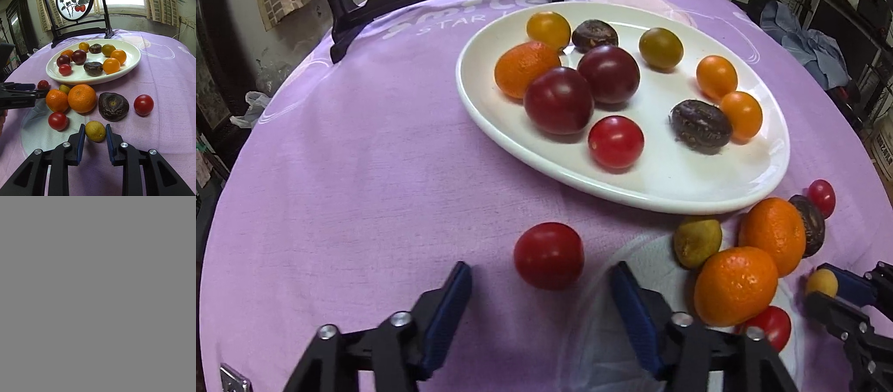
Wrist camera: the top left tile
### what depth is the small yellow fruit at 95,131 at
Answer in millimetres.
Its depth is about 107 millimetres.

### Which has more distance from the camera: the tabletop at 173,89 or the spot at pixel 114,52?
That would be the spot at pixel 114,52.

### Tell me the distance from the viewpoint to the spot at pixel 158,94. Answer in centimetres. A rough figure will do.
16 centimetres or so.

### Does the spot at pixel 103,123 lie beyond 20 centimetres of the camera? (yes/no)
no

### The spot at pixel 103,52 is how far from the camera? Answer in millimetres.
The depth is 253 millimetres.

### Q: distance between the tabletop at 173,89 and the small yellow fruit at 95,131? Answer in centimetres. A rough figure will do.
Around 18 centimetres.

